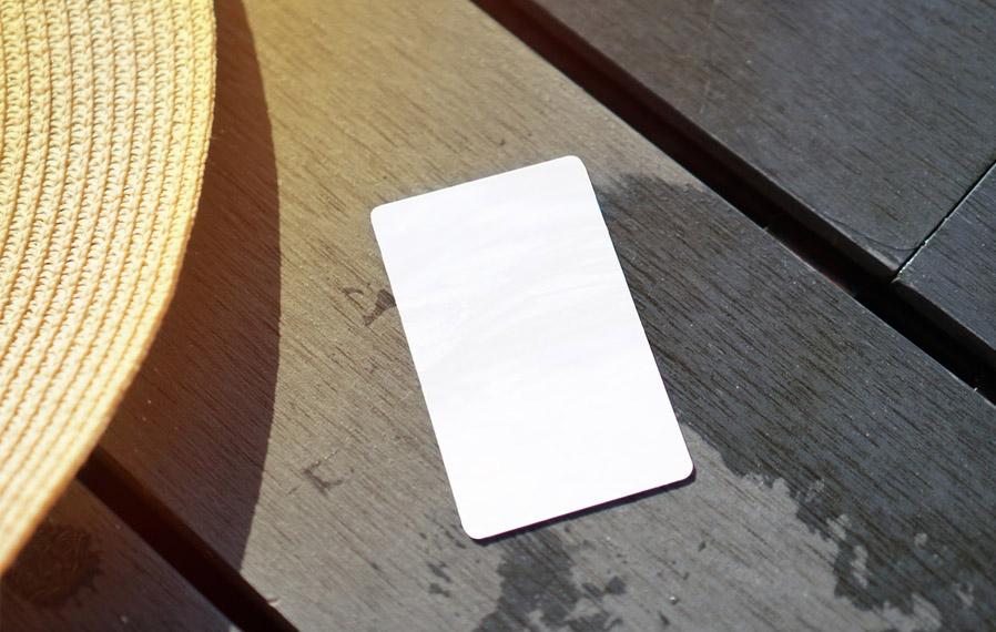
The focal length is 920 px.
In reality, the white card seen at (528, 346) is 5.6 centimetres wide.
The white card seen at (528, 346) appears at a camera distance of 22.6 centimetres.
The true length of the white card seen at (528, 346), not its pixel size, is 8.5 centimetres.
